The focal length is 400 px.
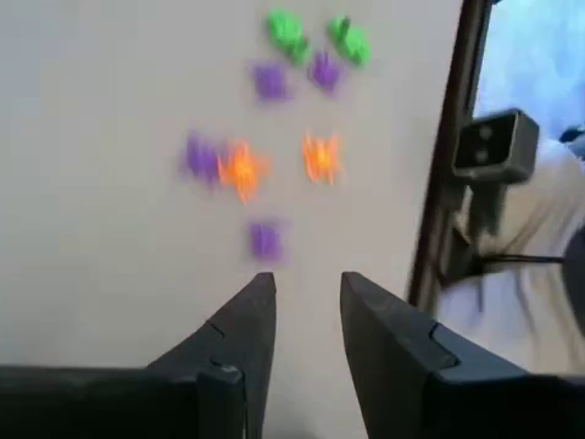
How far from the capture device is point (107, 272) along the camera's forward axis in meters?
0.19

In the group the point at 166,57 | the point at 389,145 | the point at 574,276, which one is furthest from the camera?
the point at 574,276

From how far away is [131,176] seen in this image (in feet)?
0.64

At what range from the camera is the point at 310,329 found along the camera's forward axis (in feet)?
0.79

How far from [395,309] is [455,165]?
244 mm

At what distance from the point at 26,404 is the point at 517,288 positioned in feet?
2.37

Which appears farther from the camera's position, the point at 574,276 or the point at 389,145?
the point at 574,276

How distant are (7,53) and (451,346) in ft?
0.71

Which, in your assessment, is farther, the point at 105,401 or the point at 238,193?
the point at 238,193

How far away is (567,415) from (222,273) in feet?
0.62

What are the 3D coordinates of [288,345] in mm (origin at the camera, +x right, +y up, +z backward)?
(-3, -74, -232)

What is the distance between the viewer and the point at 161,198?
20.2 centimetres

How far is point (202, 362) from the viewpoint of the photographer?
0.06m

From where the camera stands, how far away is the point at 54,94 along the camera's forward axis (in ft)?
0.59

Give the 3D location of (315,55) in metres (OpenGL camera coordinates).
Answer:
(0.014, 0.106, -0.258)

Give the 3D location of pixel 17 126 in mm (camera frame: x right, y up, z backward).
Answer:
(-128, 43, -172)

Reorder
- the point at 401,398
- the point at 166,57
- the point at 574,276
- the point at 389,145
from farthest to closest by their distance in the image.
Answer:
the point at 574,276 > the point at 389,145 > the point at 166,57 > the point at 401,398

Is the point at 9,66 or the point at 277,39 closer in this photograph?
the point at 9,66

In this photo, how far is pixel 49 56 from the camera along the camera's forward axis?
18.1cm

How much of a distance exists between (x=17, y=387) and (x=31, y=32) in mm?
205

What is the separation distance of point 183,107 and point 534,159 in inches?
9.10

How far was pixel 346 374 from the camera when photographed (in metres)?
0.25

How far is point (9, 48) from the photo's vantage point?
17.3 cm
